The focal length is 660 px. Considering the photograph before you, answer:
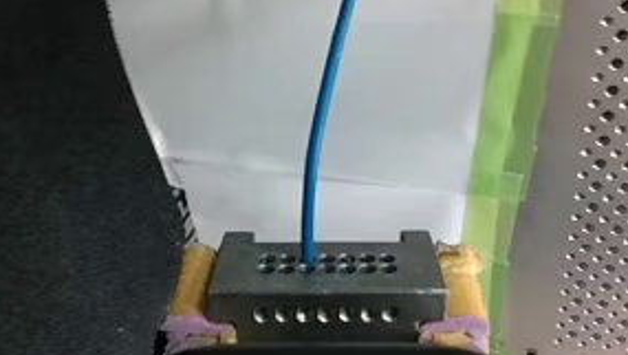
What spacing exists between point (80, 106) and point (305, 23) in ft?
0.609

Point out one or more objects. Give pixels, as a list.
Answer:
- blue cable (329,91)
- dark connector block (322,281)

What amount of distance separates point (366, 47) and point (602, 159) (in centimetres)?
19.2

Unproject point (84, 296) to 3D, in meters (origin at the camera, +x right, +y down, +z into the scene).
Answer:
(-0.176, 0.092, 0.514)

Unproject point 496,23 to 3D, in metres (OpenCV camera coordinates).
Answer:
(0.123, -0.103, 0.444)

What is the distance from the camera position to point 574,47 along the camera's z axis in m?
0.443

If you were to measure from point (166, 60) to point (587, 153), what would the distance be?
12.73 inches

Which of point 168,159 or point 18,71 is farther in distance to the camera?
point 168,159

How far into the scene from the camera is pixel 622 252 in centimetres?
52.0

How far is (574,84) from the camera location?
458 mm

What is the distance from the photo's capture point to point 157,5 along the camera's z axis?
0.488 meters

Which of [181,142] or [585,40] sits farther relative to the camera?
[181,142]

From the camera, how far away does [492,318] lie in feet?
1.875

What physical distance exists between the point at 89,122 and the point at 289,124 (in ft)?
0.512

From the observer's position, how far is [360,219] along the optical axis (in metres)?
0.544

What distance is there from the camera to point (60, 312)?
48.9 cm

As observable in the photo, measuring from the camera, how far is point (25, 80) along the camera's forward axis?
0.464 m
